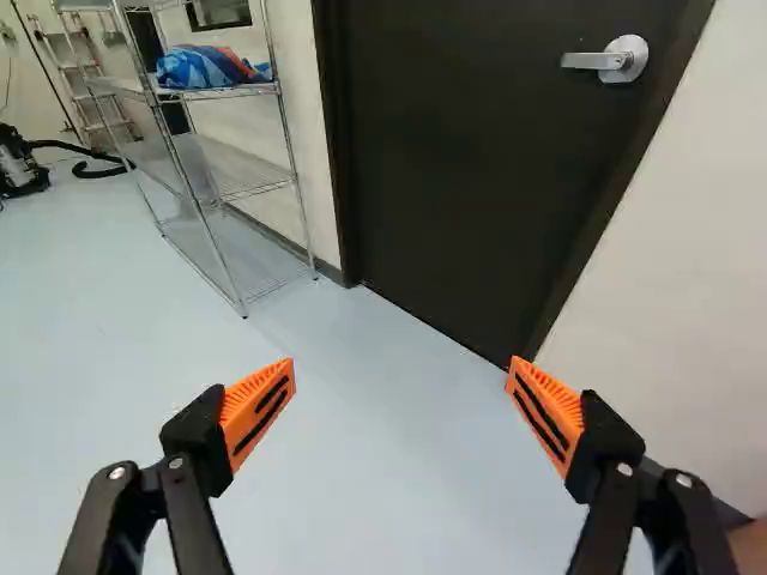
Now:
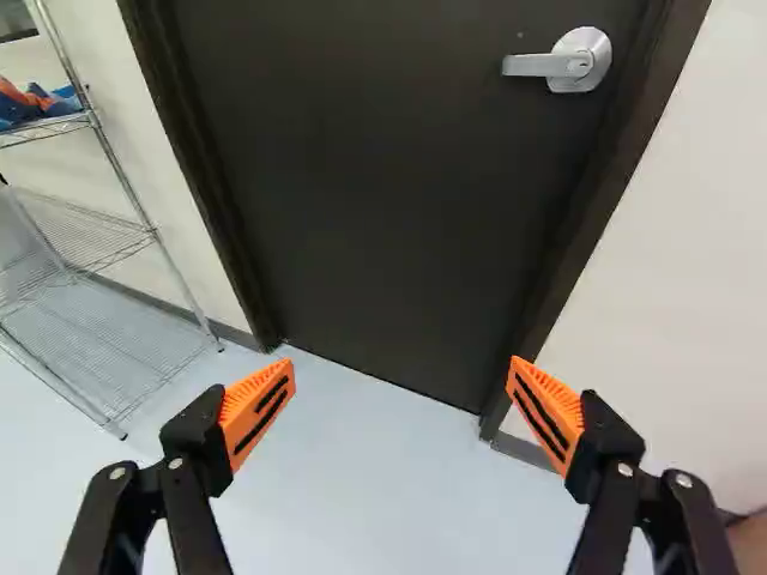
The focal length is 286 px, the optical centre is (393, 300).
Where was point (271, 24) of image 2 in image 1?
[409, 29]
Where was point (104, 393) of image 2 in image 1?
[237, 288]
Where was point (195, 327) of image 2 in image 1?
[303, 259]
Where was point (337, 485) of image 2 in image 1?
[379, 385]
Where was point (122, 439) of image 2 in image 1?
[244, 317]
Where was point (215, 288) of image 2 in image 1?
[323, 228]
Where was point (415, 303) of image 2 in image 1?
[472, 256]
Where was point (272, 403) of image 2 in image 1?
on the gripper
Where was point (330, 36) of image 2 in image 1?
[447, 38]
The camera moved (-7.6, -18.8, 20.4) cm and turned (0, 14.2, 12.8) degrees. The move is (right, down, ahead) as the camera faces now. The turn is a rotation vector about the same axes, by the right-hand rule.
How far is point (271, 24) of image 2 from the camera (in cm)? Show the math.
Same point in image 1: (409, 29)
Lens distortion: too large to triangulate
Depth by eye ≈ 52.5 cm
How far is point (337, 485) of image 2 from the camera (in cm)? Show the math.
Same point in image 1: (379, 385)
Lens distortion: small
Without the rotation = (379, 385) rotated by (0, -14.2, -12.8) degrees = (327, 397)
Shift in y = 397 − 485 = -88 px
Pixels from centre = 397 − 300 = 97 px
Depth = (focal length × move down − pixels from centre × move ahead) ÷ shift = (286 × (-18.8) − 97 × 20.4) ÷ (-88) = (-5376.8 − 1978.8) ÷ (-88) = -7355.6 ÷ (-88) = 83.6 cm
